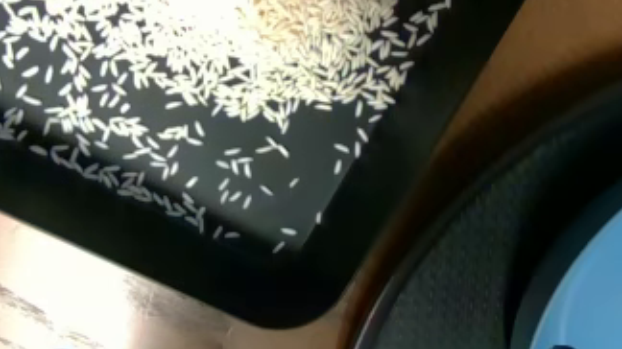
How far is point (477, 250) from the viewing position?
0.904ft

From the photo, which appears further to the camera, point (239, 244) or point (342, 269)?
point (239, 244)

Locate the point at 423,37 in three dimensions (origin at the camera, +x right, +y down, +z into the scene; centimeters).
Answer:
(4.5, -5.5, 25.0)

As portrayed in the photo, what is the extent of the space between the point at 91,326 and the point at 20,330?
0.029m

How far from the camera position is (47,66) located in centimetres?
23.3

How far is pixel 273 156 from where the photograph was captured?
0.255 m

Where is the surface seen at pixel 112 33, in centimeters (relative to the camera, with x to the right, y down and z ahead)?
(-7.5, -5.3, 23.3)

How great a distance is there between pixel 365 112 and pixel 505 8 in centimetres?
6.7

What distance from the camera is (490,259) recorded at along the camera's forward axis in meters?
0.278

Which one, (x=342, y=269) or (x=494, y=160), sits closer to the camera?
(x=342, y=269)

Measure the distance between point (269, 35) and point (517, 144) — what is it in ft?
0.377

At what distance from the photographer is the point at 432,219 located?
271 mm

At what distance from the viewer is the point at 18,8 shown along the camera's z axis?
0.227 metres

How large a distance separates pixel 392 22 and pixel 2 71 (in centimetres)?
15.0

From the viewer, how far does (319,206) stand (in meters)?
0.263

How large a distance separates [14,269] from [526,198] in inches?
8.58

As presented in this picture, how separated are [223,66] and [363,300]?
0.395 feet

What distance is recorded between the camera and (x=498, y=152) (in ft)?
0.887

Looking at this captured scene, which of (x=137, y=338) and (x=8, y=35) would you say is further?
(x=137, y=338)

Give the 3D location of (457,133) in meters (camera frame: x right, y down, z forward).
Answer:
(0.062, -0.018, 0.266)

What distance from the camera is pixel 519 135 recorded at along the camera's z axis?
0.886 ft
